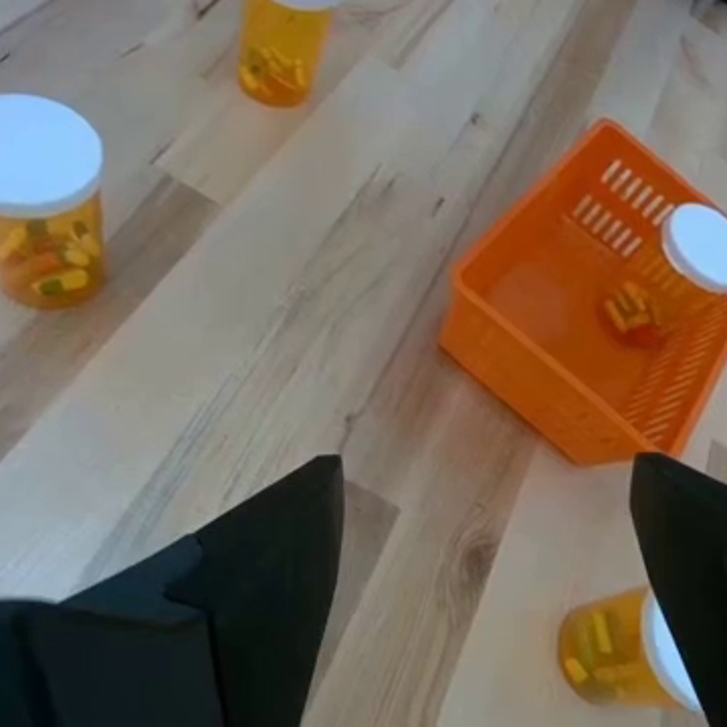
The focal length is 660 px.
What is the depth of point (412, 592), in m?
0.25
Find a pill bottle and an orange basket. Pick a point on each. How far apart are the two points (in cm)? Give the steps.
Pill bottle: at (15, 144), depth: about 20.0 cm
Orange basket: at (580, 402), depth: about 25.3 cm
Offset in the image plane: about 20.3 cm
Depth offset = 25.3 - 20.0 = 5.3 cm
Total distance = sqrt(offset in the image plane^2 + depth offset^2) = sqrt(20.3^2 + 5.3^2) = 21.0 cm
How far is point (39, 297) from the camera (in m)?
0.24
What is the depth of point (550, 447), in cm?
30.0
